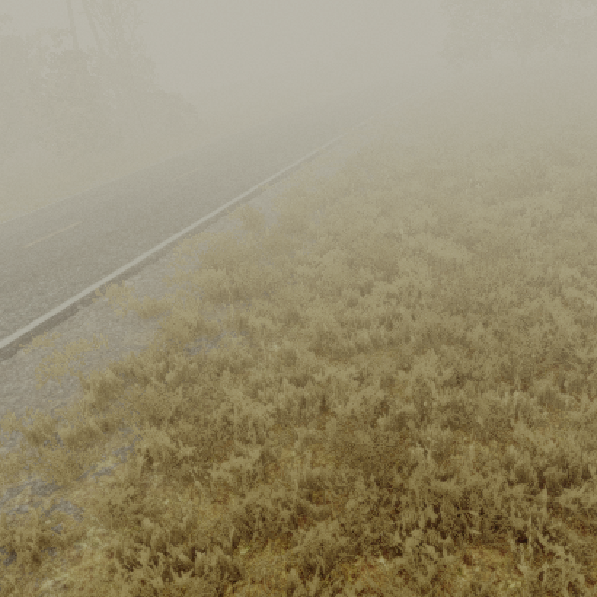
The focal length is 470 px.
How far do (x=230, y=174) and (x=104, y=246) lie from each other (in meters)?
6.20

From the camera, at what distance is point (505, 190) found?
10.6 m

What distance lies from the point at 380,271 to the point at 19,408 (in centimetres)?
563

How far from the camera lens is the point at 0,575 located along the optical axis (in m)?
4.10

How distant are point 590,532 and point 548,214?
714cm

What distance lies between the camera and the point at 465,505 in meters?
3.97

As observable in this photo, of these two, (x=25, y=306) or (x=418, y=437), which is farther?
(x=25, y=306)

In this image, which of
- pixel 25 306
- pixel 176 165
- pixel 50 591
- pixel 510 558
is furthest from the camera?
pixel 176 165

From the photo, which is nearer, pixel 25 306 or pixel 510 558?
pixel 510 558

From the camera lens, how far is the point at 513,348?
16.9 ft

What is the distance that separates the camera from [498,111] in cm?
1943

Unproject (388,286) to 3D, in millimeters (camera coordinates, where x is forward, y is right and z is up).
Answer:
(6715, 1311, 184)

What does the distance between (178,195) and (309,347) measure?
31.0 ft

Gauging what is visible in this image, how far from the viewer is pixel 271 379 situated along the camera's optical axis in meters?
5.81

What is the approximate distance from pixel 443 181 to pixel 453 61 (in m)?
24.0

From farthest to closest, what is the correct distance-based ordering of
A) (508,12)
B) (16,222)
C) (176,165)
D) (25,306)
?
(508,12) → (176,165) → (16,222) → (25,306)

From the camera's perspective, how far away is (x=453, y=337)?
573 centimetres

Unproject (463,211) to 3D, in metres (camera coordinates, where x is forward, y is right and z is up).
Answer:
(9.90, 3.58, 1.87)

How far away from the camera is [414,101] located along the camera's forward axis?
2701 cm

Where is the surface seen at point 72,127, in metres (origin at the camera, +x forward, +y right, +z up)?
(21.95, -10.41, 7.92)

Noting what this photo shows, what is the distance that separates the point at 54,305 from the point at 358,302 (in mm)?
5465

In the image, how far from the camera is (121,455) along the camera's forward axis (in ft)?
17.0

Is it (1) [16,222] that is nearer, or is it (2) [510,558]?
(2) [510,558]
